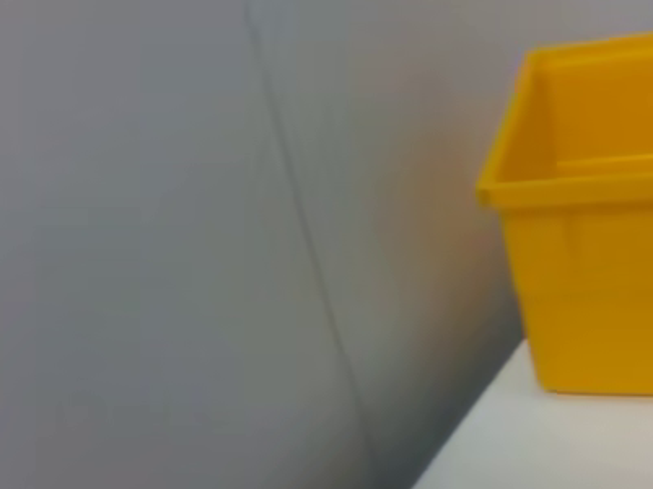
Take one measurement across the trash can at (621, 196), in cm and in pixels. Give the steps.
Physical size ≈ 17.2 cm
Edges: (621, 38), (621, 393)
Size in the image = 393 - 38 = 355 px
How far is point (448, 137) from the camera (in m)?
0.491
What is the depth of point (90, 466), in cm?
33.9
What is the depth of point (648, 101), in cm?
48.9
